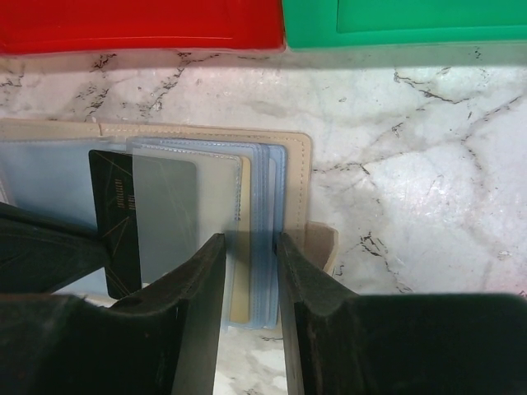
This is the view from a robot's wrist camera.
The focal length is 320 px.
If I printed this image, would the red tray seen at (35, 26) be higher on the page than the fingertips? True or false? True.
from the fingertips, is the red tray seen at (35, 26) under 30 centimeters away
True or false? True.
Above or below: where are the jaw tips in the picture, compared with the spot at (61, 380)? Above.
